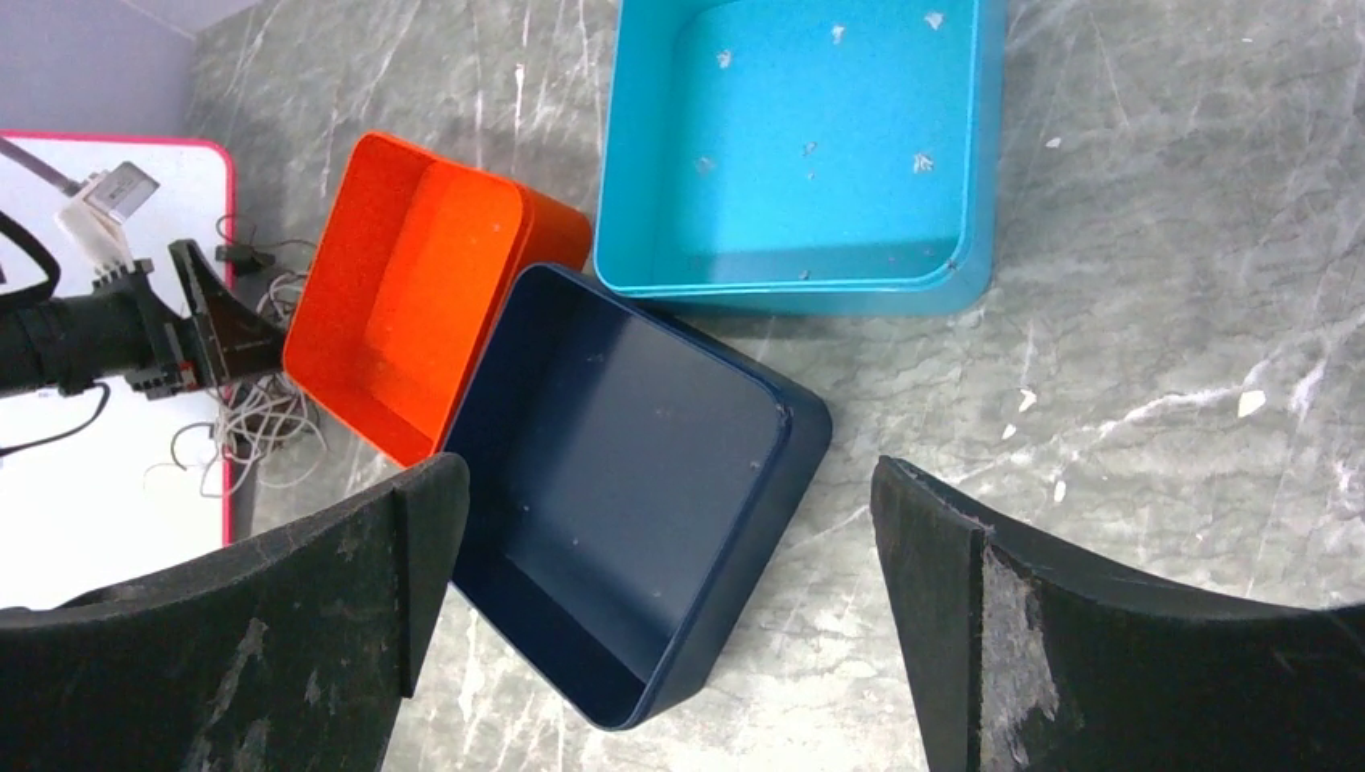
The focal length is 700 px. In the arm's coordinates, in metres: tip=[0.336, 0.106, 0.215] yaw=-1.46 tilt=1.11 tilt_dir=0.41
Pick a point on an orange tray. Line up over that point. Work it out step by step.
Orange tray: pixel (438, 229)
Where the gripper would land: (906, 483)
Error right in the image ≈ -0.327 m
Error up in the image ≈ 0.184 m
Image right, in the arm's axes = (cos(yaw), sin(yaw)) = (cos(-1.46), sin(-1.46)) = (0.111, -0.994)
Image up, in the arm's axes = (-sin(yaw), cos(yaw)) = (0.994, 0.111)
Move = error right × image right + error up × image up = -0.327 × (0.111, -0.994) + 0.184 × (0.994, 0.111) = (0.147, 0.345) m
New position = tip + move = (0.336, 0.106) + (0.147, 0.345) = (0.483, 0.451) m
Distance to move = √(0.147² + 0.345²) = 0.375 m
Lined up to begin with (within 0.02 m)? 0.375 ≥ 0.02, so no
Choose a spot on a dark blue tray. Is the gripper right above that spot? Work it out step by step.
Dark blue tray: pixel (641, 443)
Where the gripper would land: (906, 483)
Error right in the image ≈ -0.147 m
Error up in the image ≈ 0.023 m
Image right, in the arm's axes = (cos(yaw), sin(yaw)) = (cos(-1.46), sin(-1.46)) = (0.111, -0.994)
Image up, in the arm's axes = (-sin(yaw), cos(yaw)) = (0.994, 0.111)
Move = error right × image right + error up × image up = -0.147 × (0.111, -0.994) + 0.023 × (0.994, 0.111) = (0.007, 0.149) m
New position = tip + move = (0.336, 0.106) + (0.007, 0.149) = (0.343, 0.255) m
Distance to move = √(0.007² + 0.149²) = 0.149 m
Lined up (within 0.02 m)? 0.149 ≥ 0.02, so no
